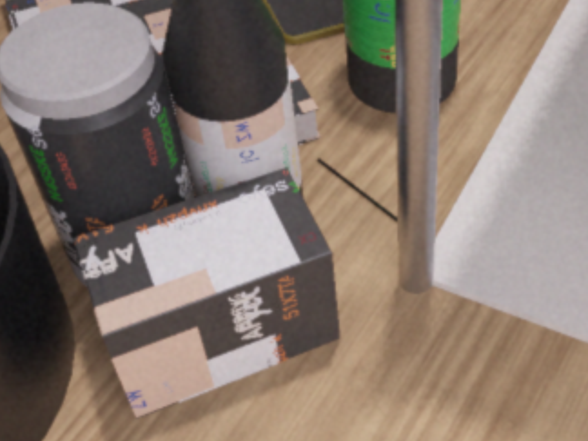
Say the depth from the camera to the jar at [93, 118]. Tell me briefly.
The depth is 45 cm.

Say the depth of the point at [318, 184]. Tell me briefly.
The depth is 59 cm.

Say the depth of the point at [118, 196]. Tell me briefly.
The depth is 48 cm.

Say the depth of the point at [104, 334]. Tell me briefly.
The depth is 44 cm.

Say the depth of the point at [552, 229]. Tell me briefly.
The depth is 55 cm.

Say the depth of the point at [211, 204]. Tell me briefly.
The depth is 49 cm.

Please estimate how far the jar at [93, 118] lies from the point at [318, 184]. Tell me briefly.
That's roughly 18 cm.

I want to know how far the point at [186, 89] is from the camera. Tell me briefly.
The camera is 46 cm from the point at [186, 89].

